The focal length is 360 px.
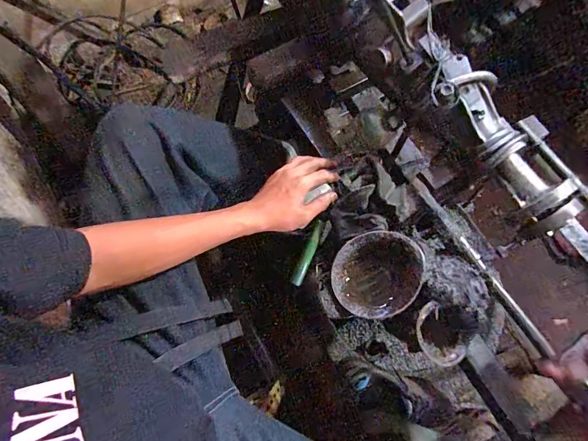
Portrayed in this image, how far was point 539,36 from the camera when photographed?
4.457ft

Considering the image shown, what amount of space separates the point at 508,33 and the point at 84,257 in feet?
5.525

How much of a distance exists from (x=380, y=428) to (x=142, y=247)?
0.548 m

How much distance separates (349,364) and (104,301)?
0.574 meters

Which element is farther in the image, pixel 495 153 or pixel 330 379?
pixel 330 379

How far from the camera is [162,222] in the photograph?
0.455 metres

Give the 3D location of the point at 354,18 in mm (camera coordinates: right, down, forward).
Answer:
(90, -305, 547)

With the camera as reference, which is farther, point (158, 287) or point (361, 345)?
point (361, 345)

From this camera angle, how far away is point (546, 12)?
4.367ft

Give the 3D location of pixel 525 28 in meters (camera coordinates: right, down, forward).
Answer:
(0.875, -0.728, 1.388)

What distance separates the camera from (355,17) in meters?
0.544

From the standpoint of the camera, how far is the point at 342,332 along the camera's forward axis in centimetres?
100.4

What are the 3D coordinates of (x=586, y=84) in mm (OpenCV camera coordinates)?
(1025, -477, 1287)

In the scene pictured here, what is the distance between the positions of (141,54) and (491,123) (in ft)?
4.584

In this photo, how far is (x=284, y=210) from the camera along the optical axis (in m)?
0.514

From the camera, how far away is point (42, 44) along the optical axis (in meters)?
1.304

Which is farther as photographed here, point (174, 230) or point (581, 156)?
point (581, 156)

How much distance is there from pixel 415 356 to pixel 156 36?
4.769 ft

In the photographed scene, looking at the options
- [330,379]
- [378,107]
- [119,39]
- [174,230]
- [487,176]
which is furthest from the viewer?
[119,39]

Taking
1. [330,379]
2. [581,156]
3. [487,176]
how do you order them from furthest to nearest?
1. [581,156]
2. [330,379]
3. [487,176]

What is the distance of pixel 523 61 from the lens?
1405 mm

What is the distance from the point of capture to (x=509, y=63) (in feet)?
4.702

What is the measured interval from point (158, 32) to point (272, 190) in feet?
4.009
